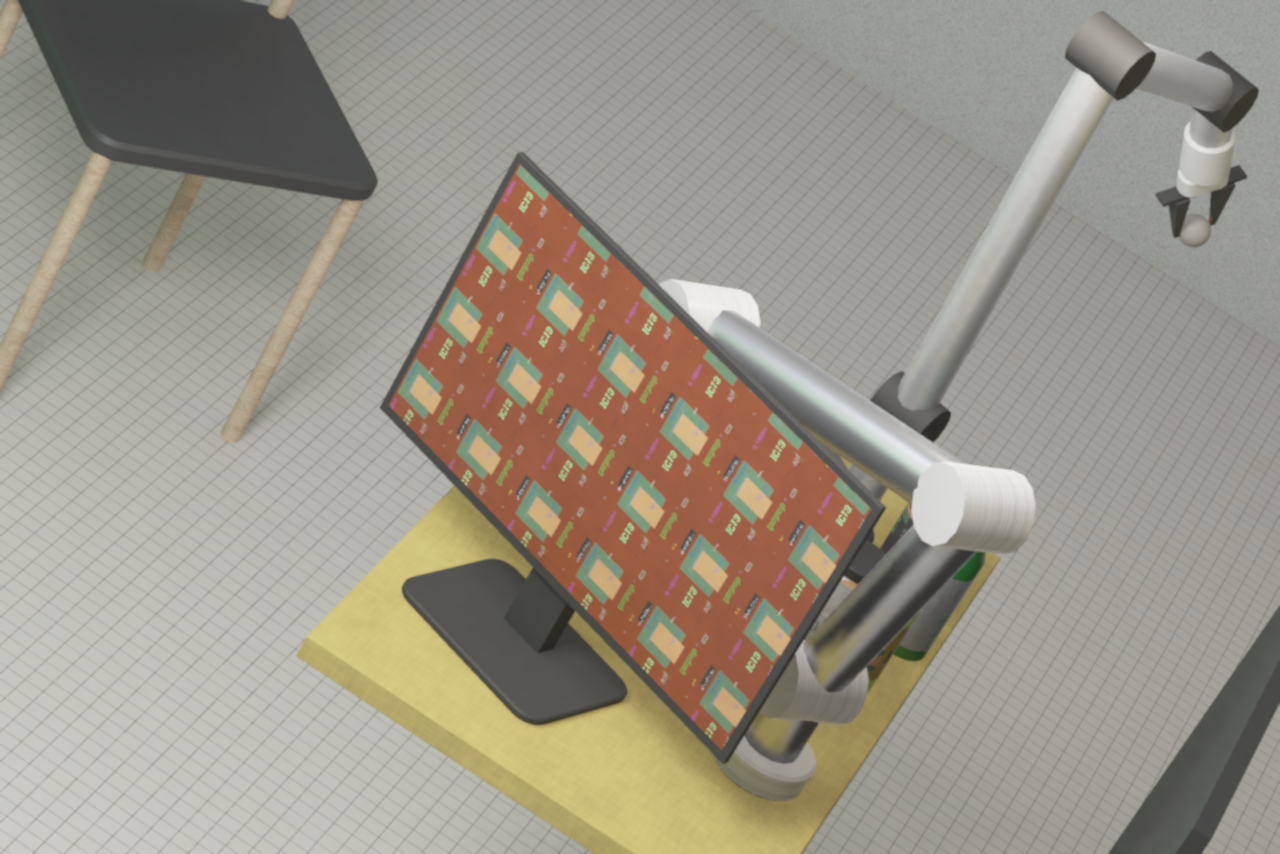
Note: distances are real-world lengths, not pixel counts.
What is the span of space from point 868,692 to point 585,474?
0.486 m

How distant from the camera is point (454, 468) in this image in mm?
4630

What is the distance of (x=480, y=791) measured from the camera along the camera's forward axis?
5866 millimetres

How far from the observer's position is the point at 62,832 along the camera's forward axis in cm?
541.2

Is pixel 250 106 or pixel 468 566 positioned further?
pixel 250 106

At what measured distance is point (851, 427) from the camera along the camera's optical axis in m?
4.453

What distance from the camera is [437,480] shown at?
6.409 meters

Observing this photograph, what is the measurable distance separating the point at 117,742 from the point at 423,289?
139.2 cm

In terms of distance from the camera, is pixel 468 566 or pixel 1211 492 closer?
pixel 468 566

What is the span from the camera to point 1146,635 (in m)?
6.988

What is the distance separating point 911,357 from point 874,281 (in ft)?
0.677

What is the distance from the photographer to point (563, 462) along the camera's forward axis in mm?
4535

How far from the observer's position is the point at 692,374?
441.4cm

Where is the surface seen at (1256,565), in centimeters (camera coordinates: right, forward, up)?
(100.6, 733.4, -22.6)

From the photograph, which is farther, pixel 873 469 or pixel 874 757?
pixel 874 757

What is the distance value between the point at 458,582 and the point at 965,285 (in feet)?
2.153

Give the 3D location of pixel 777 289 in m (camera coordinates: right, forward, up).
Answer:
(0.224, 7.328, 0.224)
